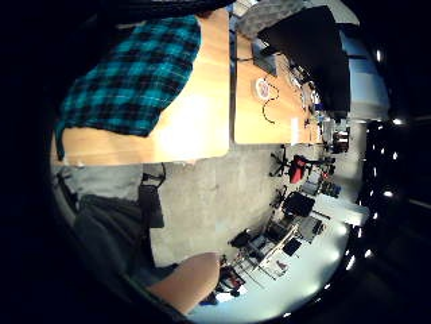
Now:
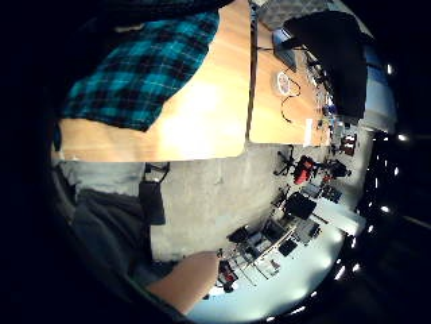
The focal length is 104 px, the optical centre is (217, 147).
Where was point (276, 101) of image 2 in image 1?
[258, 105]
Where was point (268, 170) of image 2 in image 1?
[263, 172]
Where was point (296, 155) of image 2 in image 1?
[289, 156]
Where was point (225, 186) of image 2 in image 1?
[222, 192]
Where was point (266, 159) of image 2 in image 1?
[259, 162]
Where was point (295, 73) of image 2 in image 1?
[276, 77]
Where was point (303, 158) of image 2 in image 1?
[296, 157]
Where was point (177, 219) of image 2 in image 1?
[176, 227]
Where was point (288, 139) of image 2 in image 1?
[273, 139]
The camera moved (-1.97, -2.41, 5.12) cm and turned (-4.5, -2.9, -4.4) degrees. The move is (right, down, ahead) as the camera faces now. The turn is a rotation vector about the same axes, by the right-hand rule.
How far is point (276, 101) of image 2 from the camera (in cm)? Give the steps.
Match in image 1: (258, 105)
Lens distortion: too large to triangulate
Depth ≈ 39.9 cm
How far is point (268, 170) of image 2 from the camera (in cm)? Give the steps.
Match in image 1: (263, 172)
Lens distortion: small
Without the rotation = (263, 172) rotated by (4.5, 2.9, 4.4) degrees = (267, 168)
Disparity in y = 168 - 170 = -2 px, too small to triangulate
Depth ≈ 168.2 cm
